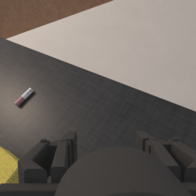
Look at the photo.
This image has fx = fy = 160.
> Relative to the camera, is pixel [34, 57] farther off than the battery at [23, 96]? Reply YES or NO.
YES
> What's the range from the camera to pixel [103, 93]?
roughly 31.2 cm
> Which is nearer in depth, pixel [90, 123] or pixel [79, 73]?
pixel [90, 123]
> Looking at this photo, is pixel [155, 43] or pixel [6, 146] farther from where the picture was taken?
pixel [155, 43]
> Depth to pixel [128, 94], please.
roughly 30.4 cm
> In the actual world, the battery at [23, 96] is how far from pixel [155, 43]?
roughly 31.7 cm
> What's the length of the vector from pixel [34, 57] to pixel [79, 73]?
roughly 14.8 cm
